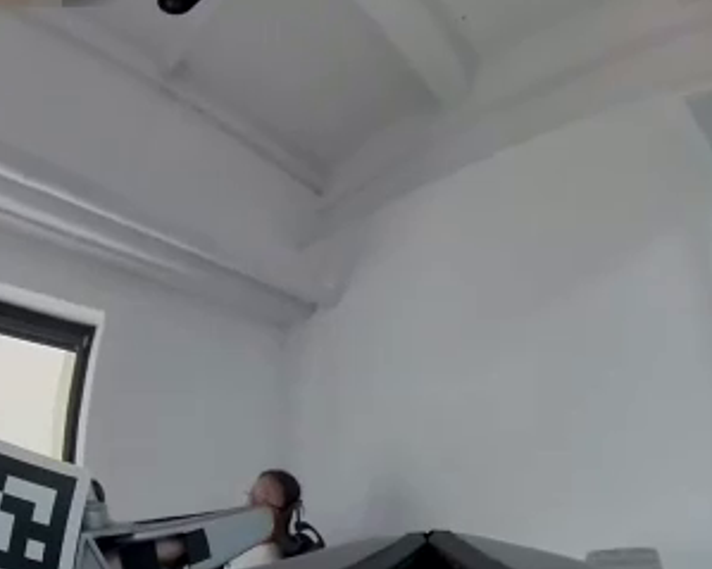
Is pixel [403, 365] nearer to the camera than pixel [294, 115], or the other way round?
Pixel [403, 365]

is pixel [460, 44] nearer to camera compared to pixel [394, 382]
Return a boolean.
False

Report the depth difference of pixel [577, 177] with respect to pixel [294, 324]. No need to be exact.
-1.0 m

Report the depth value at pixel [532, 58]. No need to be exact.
1.9 m

